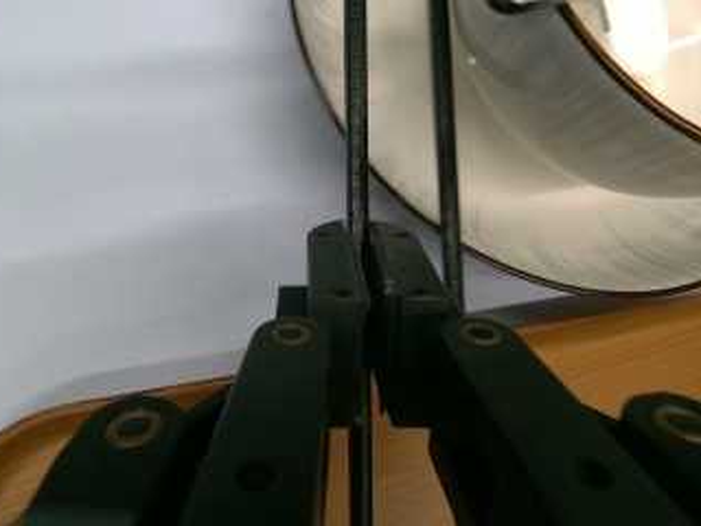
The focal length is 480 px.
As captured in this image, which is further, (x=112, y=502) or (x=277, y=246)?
(x=277, y=246)

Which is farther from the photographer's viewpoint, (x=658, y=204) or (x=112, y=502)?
(x=658, y=204)

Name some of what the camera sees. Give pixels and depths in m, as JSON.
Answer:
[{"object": "plate", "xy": [544, 209], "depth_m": 0.156}]

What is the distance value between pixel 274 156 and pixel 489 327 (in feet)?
0.304

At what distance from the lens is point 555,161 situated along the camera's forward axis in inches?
4.88

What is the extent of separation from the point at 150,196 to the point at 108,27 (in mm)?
53

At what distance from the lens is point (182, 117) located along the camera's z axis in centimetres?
13.8

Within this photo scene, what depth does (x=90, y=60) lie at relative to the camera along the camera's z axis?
13.2cm

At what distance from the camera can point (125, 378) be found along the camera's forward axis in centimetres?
12.4

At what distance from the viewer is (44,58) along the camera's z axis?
5.05 inches

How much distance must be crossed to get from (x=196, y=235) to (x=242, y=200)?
0.055ft

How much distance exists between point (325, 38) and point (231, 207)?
0.176 ft

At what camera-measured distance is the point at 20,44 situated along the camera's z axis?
0.416 ft

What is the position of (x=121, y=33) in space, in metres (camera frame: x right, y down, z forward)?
(-0.068, -0.069, 0.137)

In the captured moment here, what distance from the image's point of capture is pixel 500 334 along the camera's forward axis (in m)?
0.072

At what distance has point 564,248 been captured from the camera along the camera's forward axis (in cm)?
14.8

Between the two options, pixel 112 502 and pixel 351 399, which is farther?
pixel 351 399

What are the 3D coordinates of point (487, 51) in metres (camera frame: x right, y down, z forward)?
(0.032, -0.049, 0.112)
